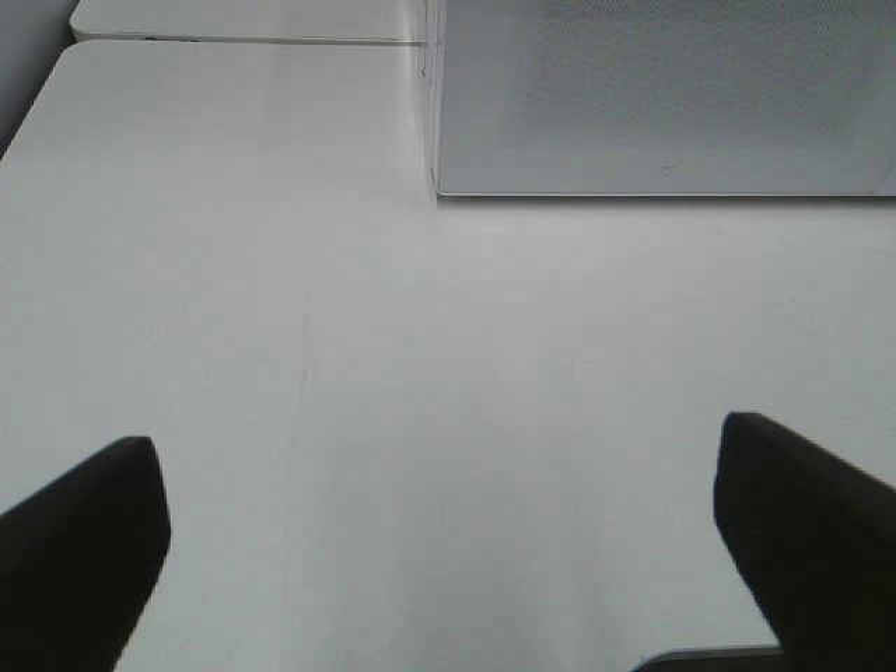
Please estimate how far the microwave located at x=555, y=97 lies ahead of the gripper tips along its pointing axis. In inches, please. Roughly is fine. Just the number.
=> 15
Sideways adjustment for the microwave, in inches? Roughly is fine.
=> right 3
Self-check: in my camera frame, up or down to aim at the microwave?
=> up
